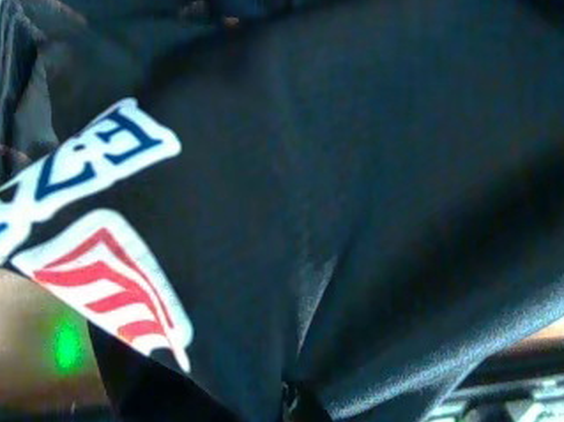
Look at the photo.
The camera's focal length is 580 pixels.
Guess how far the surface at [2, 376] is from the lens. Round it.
25 cm.
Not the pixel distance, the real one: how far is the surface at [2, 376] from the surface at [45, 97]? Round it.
15 cm.
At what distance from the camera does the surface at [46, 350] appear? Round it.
25 cm.
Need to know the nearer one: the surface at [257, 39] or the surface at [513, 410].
The surface at [257, 39].
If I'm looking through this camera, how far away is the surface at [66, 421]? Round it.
28 cm.
